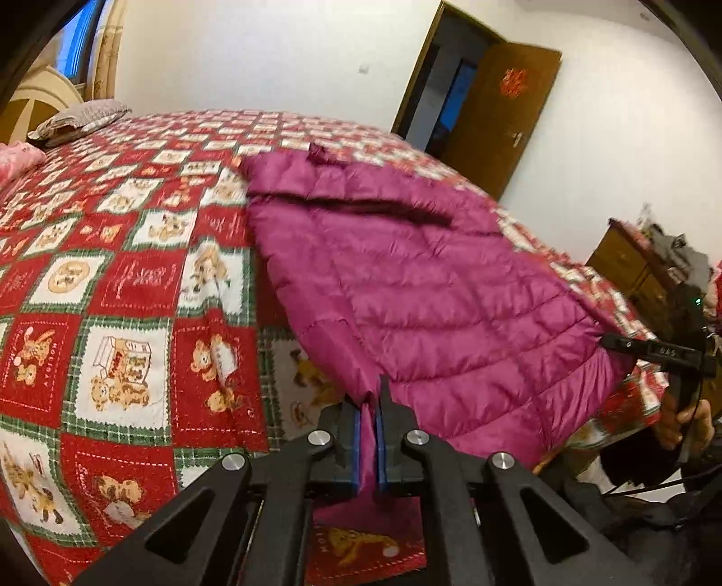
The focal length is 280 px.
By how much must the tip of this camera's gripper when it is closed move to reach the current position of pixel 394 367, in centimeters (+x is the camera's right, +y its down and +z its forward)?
(1.7, -0.3, 2.0)

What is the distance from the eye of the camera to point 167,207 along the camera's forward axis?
273 mm

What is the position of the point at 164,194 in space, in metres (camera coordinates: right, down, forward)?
(-0.275, -0.161, 0.294)

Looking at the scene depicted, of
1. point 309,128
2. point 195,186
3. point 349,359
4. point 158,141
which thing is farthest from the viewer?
point 309,128

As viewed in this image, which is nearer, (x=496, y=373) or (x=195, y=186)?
(x=496, y=373)

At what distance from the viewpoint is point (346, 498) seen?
0.232ft

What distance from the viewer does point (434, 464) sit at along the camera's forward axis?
0.068 metres

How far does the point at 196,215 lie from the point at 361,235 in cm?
19.7

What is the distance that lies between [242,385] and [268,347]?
0.112 feet

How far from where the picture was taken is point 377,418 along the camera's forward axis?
0.093 metres

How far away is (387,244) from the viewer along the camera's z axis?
9.88 inches

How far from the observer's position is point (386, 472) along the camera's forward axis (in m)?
0.070

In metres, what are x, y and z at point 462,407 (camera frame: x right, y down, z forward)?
(0.055, 0.054, 0.141)

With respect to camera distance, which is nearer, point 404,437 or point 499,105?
point 404,437

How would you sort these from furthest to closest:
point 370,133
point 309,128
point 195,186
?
1. point 370,133
2. point 309,128
3. point 195,186

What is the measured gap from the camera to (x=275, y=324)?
196 mm

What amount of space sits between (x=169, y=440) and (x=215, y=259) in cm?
15.8

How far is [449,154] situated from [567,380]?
295.5 cm

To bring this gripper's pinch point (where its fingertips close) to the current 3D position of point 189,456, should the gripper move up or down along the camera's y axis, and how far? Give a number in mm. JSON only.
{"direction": "down", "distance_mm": 44}

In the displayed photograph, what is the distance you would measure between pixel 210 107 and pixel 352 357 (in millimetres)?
2260

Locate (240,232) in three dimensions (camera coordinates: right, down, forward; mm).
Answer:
(-128, -81, 267)

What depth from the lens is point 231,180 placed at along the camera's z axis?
1.182ft

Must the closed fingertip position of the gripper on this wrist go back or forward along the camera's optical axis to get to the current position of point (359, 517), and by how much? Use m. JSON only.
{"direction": "back", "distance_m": 0.053}

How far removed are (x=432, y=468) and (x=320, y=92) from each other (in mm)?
2360

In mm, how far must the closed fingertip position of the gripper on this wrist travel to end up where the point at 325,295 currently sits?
55

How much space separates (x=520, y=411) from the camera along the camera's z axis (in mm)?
147

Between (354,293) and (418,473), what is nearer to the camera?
(418,473)
